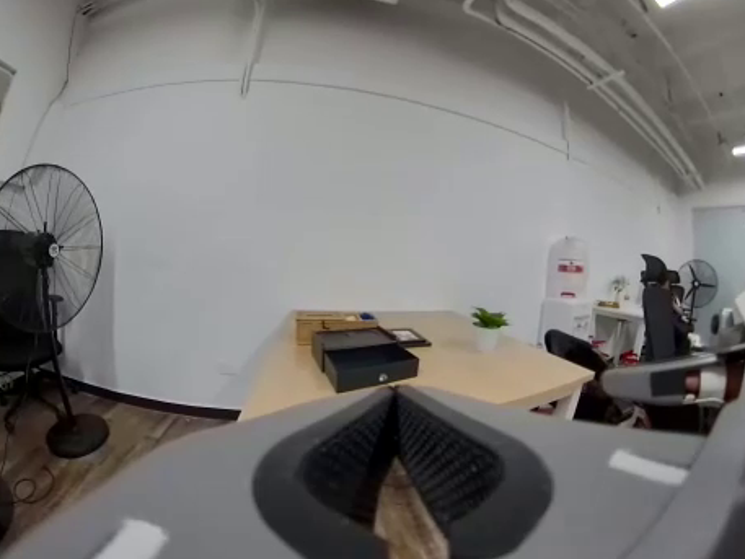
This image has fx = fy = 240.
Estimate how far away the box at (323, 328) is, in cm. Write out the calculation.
Actual span ≈ 25.0 cm
Opposite edges: (295, 328), (365, 328)
Apparent span = 365 − 295 = 70 px
Distance from the camera = focal length × actual span ÷ apparent span = 240 × 25.0 ÷ 70 = 85.7 cm
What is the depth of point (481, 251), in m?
1.615
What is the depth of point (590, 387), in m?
0.992
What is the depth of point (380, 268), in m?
1.447
